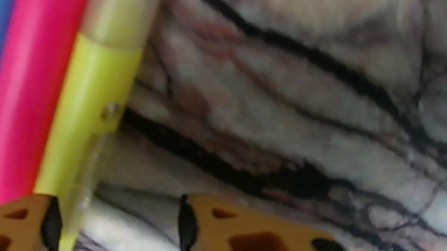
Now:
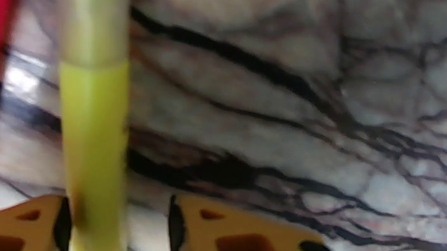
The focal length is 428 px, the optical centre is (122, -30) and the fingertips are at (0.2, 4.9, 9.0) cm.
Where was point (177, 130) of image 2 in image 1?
[260, 136]
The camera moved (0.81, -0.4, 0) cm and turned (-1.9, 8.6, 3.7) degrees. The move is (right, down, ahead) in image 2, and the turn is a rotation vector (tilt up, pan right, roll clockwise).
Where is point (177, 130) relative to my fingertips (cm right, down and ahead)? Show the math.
Same point in image 1: (260, 136)
Lens distortion: too large to triangulate
Depth ≈ 9.9 cm
Right of the camera ≈ 1.3 cm
Down from the camera ≈ 3.9 cm
Offset = (right, down, depth) - fingertips = (1.3, 3.9, 9.9) - (0.2, 4.9, 9.0) = (1.1, -1.0, 0.9) cm
Between the fingers? maybe
